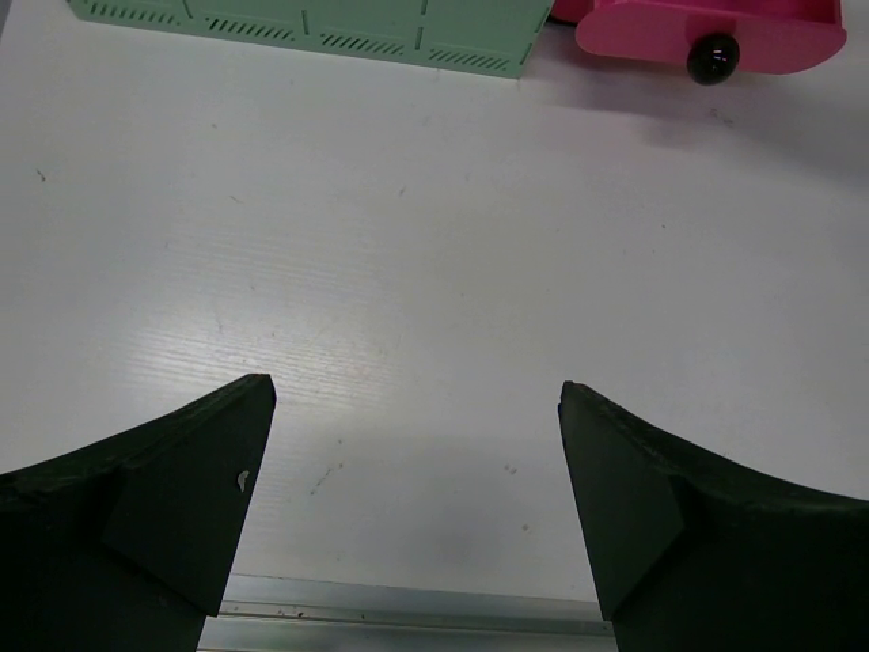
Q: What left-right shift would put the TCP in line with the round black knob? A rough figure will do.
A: 18 cm right
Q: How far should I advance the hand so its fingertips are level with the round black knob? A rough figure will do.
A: ~26 cm
